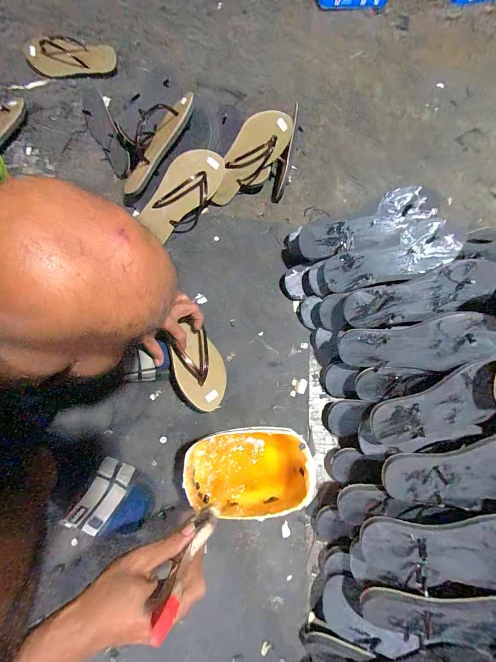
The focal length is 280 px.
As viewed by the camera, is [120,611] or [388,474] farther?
[388,474]

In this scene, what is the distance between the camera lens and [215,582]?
483 millimetres

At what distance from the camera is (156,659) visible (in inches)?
17.88

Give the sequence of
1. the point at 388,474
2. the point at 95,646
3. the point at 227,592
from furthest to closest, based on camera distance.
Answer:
the point at 227,592 → the point at 388,474 → the point at 95,646

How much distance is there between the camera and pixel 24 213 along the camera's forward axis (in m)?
0.15

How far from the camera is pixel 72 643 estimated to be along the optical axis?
27.5 centimetres

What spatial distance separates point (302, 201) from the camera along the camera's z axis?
0.71 meters

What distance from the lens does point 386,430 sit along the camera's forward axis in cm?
44.6

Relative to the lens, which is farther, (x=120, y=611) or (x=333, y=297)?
(x=333, y=297)

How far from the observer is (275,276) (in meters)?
0.65

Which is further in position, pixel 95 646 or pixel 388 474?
pixel 388 474

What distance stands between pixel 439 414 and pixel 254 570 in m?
0.40

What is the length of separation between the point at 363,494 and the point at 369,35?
1.36m

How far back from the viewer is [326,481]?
524mm

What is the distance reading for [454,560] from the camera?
38.3 centimetres

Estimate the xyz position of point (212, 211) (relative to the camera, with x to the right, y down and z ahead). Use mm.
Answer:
(-85, -288, 679)

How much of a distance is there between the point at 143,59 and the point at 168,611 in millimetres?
1206

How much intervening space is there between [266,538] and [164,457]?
0.749 feet

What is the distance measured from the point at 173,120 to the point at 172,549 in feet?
2.50

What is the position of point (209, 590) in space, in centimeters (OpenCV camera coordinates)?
(-6.6, 44.4, 48.3)

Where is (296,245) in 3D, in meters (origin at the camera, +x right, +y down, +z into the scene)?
(0.107, -0.187, 0.620)

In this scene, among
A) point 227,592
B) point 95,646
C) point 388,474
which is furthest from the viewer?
point 227,592

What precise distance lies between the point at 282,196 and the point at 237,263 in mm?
222
